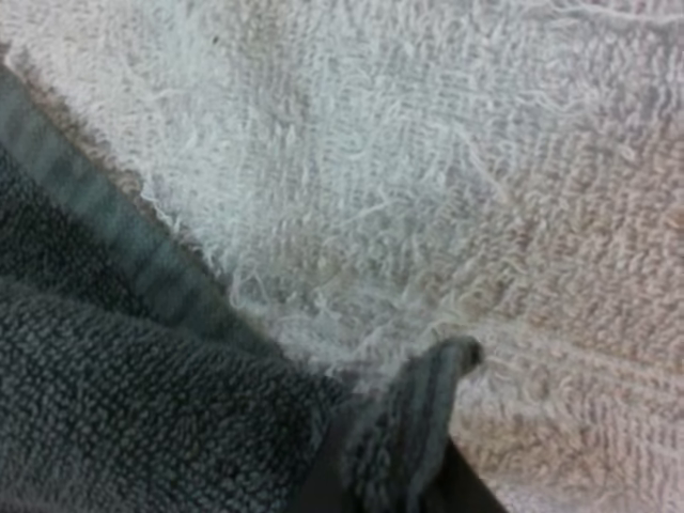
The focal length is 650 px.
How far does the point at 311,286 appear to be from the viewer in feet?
0.486

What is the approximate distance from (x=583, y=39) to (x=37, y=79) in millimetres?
118

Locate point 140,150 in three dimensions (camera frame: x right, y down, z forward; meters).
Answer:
(-0.048, -0.027, 0.150)

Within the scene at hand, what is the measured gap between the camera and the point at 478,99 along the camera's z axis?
0.406 feet

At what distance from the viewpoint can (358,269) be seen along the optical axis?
0.469ft

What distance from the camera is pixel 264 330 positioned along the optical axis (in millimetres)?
153

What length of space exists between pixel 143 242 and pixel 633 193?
10.2 cm

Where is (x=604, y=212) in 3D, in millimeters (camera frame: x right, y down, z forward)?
(48, -10, 124)

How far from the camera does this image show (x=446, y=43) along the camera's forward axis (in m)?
0.122

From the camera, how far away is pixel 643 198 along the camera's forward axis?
0.122 m

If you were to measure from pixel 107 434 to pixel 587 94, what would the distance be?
0.106 metres

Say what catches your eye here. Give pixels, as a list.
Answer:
- pinched hem (412, 449)

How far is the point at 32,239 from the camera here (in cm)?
14.8

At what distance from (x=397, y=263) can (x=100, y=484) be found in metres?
0.072

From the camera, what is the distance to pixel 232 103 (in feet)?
0.455
